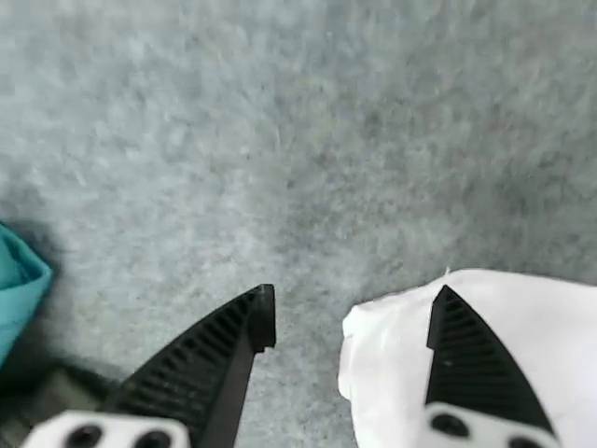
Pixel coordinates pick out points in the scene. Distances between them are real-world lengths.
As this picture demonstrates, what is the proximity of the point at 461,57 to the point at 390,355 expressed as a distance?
0.095 metres

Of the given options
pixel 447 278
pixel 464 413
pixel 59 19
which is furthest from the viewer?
pixel 447 278

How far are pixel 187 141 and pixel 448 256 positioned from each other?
0.283 ft

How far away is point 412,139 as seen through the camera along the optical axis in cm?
12.1

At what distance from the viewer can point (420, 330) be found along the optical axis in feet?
0.466

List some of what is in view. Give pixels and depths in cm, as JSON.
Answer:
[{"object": "teal shirt", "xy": [19, 281], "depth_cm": 12.8}]

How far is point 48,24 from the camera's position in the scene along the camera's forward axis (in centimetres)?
11.3

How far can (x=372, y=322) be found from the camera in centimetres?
14.1

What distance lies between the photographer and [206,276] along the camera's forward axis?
0.449ft

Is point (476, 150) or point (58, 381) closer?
point (476, 150)

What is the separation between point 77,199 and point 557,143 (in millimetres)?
141

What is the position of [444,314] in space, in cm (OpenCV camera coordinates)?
(4.0, 2.4, 11.0)

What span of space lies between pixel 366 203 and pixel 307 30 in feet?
0.167

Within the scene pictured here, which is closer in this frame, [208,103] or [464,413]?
[464,413]

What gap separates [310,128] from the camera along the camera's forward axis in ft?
0.395

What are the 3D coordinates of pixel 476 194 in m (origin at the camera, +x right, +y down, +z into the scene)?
(0.055, -0.008, 0.126)

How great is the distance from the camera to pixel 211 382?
90mm

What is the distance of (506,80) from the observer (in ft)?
0.375
